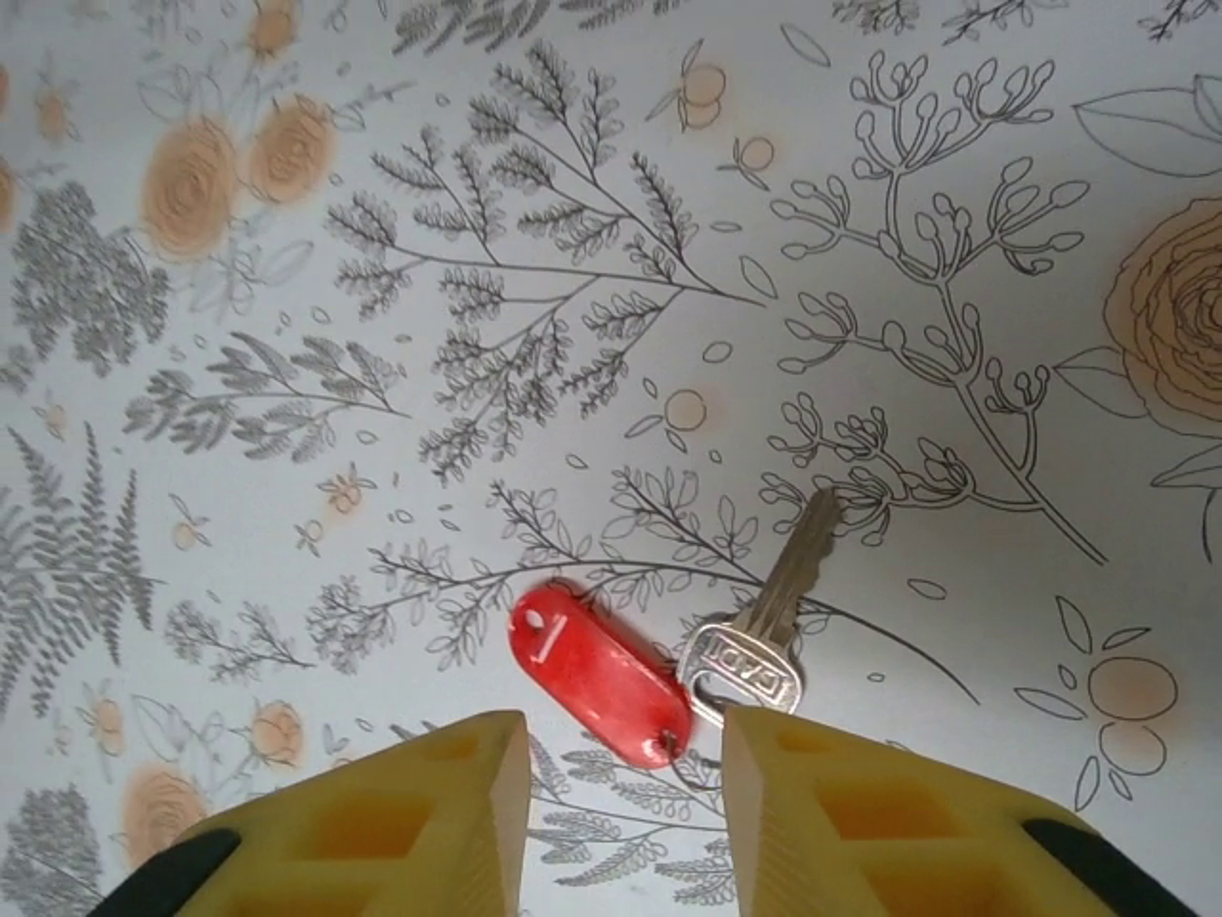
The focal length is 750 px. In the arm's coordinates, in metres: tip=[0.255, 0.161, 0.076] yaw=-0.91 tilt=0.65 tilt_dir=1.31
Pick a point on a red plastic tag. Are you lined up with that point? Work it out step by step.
Red plastic tag: pixel (596, 673)
Going straight down, the gripper lands at: (752, 651)
Error right in the picture ≈ -0.035 m
Error up in the picture ≈ -0.007 m
Picture right, in the arm's axes = (cos(yaw), sin(yaw)) = (cos(-0.91), sin(-0.91)) = (0.614, -0.790)
Picture up, in the arm's axes = (-sin(yaw), cos(yaw)) = (0.790, 0.614)
Move = error right × picture right + error up × picture up = -0.035 × (0.614, -0.790) + (-0.007) × (0.790, 0.614) = (-0.027, 0.023) m
New position = tip + move = (0.255, 0.161) + (-0.027, 0.023) = (0.228, 0.184) m
Distance to move = √((-0.027)² + 0.023²) = 0.035 m
Lined up (within 0.02 m)? 0.035 ≥ 0.02, so no
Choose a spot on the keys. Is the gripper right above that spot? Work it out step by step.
Keys: pixel (764, 616)
Going straight down, the gripper lands at: (752, 651)
Error right in the picture ≈ 0.003 m
Error up in the picture ≈ 0.007 m
Picture right, in the arm's axes = (cos(yaw), sin(yaw)) = (cos(-0.91), sin(-0.91)) = (0.614, -0.790)
Picture up, in the arm's axes = (-sin(yaw), cos(yaw)) = (0.790, 0.614)
Move = error right × picture right + error up × picture up = 0.003 × (0.614, -0.790) + 0.007 × (0.790, 0.614) = (0.007, 0.002) m
New position = tip + move = (0.255, 0.161) + (0.007, 0.002) = (0.262, 0.163) m
Distance to move = √(0.007² + 0.002²) = 0.007 m
Lined up (within 0.02 m)? 0.007 < 0.02, so yes
